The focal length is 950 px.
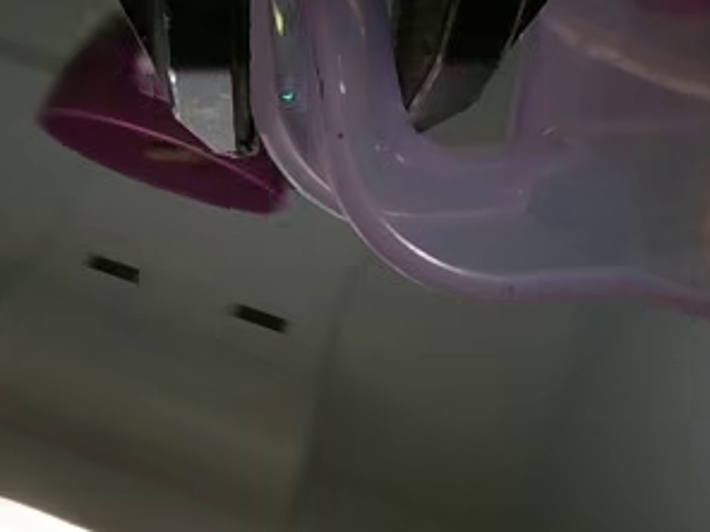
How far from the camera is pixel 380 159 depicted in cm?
10.5

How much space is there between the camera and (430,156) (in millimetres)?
110

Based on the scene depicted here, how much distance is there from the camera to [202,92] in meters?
0.089

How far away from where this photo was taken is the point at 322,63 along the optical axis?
0.321 ft

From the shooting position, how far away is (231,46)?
8.4cm

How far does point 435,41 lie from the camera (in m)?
0.090
